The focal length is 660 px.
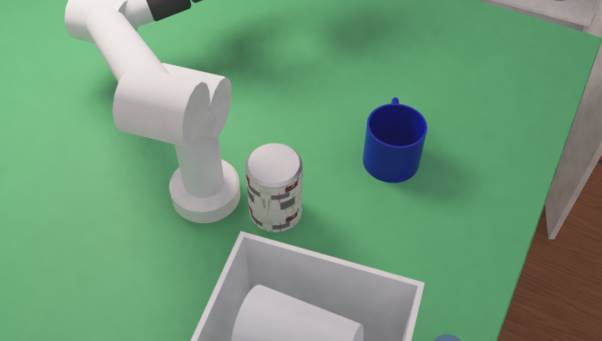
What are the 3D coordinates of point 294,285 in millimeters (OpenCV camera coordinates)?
(-7, 131, 747)

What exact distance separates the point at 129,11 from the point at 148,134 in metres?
0.338

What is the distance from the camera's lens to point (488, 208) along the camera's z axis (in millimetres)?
933

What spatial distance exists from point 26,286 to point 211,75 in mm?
371

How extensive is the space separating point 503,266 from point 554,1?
950mm

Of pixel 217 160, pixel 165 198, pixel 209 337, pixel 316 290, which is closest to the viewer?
pixel 209 337

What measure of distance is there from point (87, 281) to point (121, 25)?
13.41 inches

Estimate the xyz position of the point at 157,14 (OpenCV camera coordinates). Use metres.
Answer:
(-0.215, -0.234, 0.986)

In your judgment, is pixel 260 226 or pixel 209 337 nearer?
pixel 209 337

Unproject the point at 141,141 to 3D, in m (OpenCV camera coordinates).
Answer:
(-0.245, -0.044, 1.008)

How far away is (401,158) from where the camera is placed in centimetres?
91.6

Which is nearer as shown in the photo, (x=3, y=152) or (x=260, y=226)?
(x=260, y=226)

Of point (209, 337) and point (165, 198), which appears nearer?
point (209, 337)

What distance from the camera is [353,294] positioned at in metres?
0.719

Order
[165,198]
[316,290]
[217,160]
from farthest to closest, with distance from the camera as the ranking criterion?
[165,198] → [217,160] → [316,290]

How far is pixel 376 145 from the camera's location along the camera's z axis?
2.998 feet

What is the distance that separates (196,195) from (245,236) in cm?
21.5

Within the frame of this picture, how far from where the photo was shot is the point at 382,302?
71.3 centimetres

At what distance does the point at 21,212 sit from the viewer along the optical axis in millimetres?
924

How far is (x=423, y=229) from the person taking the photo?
91.0 centimetres

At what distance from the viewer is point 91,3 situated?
955 mm

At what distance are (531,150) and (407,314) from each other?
41.6 centimetres

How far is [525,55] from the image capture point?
1137mm
